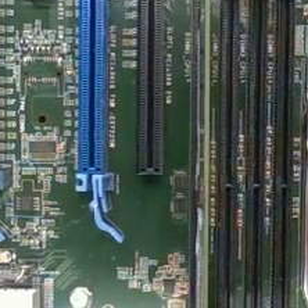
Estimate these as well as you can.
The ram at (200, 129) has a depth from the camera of 20.0 centimetres.
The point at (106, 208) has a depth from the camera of 19.5 centimetres.
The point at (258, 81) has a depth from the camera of 19.9 centimetres.
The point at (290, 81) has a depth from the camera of 19.8 centimetres.
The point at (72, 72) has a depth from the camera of 20.4 centimetres.
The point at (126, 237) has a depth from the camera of 20.2 centimetres.
